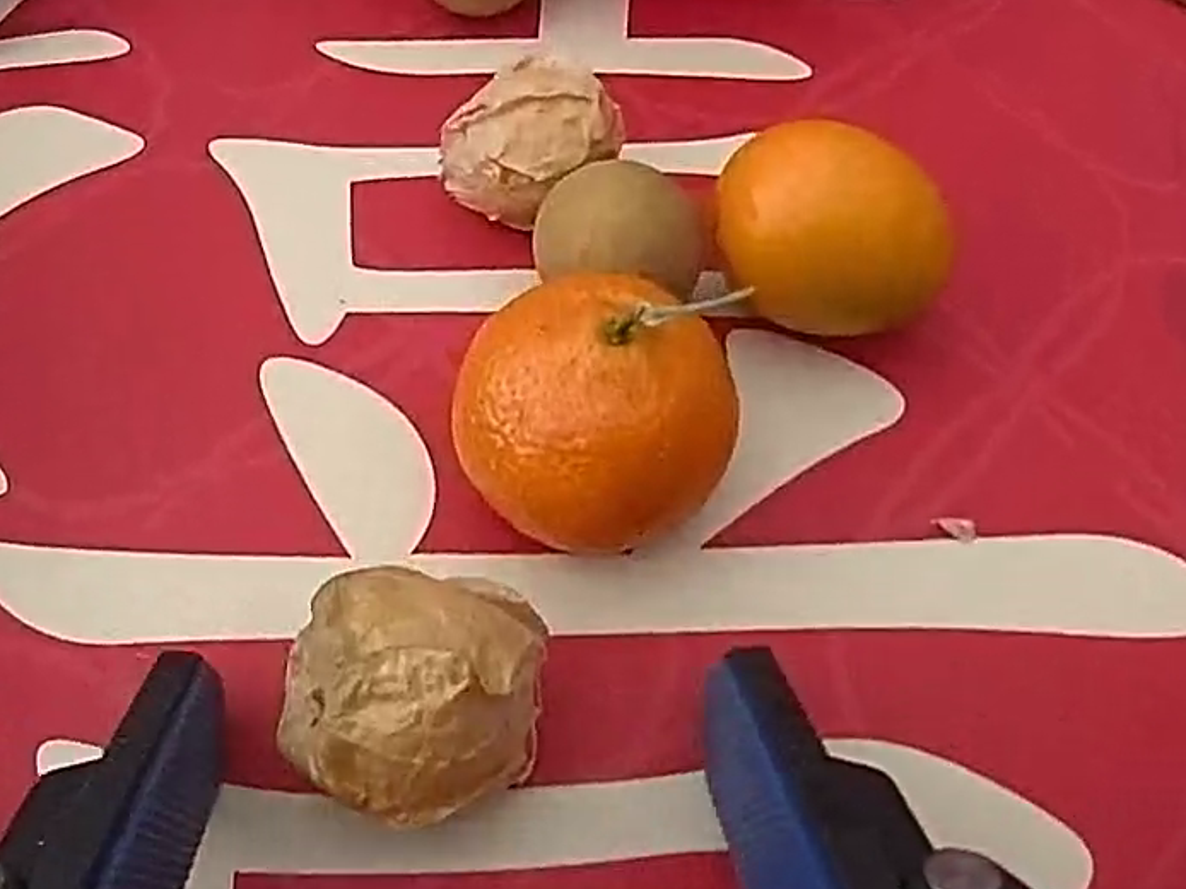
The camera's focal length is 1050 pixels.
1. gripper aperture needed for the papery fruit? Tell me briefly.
Somewhere near 0.03 m.
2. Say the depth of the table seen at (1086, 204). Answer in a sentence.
It's roughly 0.18 m from the lens.
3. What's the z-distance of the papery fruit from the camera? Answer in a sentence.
It's about 0.10 m away.
